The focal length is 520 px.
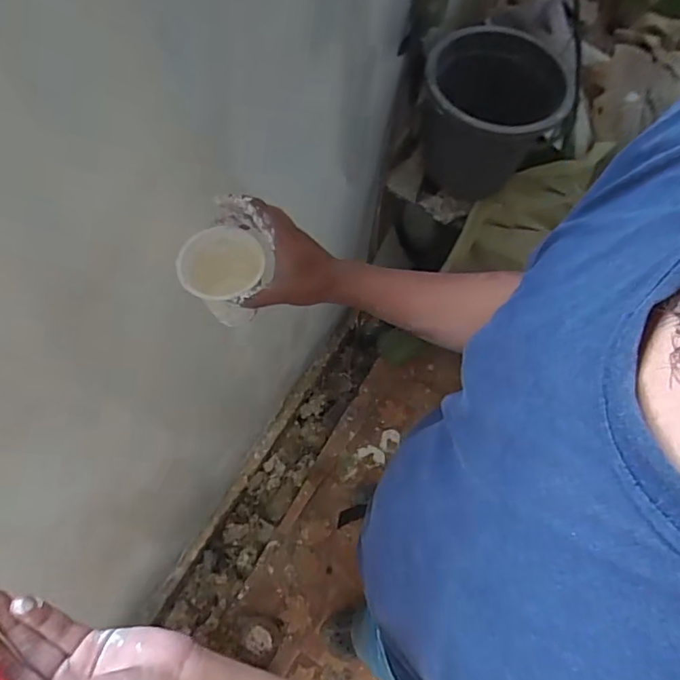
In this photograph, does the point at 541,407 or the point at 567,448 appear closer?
the point at 567,448

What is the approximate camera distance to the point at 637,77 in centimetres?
135.5

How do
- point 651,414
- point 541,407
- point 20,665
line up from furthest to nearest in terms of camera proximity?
point 20,665 > point 541,407 > point 651,414

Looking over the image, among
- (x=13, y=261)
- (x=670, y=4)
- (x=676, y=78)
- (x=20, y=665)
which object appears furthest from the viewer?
(x=676, y=78)

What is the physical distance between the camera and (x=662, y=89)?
1.327 metres

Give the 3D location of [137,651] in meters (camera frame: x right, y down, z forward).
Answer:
(-0.125, 0.193, 0.321)

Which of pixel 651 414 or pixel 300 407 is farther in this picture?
pixel 300 407

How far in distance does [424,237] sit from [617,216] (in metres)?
1.357

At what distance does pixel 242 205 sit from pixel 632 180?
351 millimetres

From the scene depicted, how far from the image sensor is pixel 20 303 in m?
0.509

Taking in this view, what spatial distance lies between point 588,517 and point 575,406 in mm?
50

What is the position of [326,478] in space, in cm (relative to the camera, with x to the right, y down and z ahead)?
(-4.0, 39.8, 149.5)

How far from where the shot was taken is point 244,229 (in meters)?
0.562

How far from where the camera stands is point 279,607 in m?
1.391

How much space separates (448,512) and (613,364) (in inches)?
5.49

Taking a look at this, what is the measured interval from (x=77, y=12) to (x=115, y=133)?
0.218m

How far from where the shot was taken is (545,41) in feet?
3.527

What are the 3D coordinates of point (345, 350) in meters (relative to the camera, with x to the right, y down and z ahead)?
(0.017, 0.036, 1.775)

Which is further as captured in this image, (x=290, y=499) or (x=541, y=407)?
(x=290, y=499)

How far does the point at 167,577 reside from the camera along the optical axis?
1438mm

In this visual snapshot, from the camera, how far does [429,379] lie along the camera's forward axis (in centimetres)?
162.4

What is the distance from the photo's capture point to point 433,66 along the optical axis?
105.9 centimetres

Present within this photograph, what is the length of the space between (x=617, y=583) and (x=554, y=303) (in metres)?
0.142
